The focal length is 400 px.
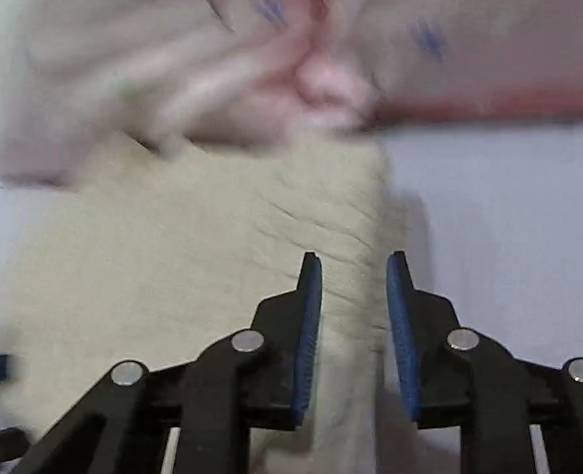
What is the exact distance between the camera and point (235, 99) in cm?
27.9

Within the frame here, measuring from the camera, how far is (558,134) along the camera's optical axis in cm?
21.4

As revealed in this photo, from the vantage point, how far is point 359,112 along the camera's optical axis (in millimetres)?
263

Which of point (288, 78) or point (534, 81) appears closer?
point (534, 81)

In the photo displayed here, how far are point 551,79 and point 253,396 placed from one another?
260 millimetres

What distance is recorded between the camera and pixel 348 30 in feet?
0.82

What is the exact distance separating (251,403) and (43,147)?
40.6 centimetres

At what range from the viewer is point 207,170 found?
23.0cm

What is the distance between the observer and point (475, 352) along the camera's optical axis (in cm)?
7.4

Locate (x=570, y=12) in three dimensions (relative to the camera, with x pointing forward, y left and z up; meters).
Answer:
(0.164, -0.161, 0.127)

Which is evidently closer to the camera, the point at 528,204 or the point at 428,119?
the point at 528,204

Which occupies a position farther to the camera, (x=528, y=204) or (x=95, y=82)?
(x=95, y=82)

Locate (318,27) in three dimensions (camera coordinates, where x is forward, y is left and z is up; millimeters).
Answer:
(269, -17, 155)

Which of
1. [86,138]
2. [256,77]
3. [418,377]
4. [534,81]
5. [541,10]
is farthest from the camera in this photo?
[86,138]

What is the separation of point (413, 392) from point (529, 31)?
224 mm

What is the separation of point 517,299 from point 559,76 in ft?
0.52

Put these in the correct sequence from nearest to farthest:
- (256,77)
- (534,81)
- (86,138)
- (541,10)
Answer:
(541,10), (534,81), (256,77), (86,138)

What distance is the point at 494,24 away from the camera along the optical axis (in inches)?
7.56

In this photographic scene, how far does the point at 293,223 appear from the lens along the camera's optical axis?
17.8cm

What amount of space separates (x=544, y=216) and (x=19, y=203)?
484 millimetres

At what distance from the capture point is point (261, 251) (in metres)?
0.18

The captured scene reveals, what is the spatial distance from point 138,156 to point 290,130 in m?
0.12

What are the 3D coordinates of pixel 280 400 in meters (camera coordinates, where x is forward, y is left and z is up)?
(0.073, 0.003, -0.032)
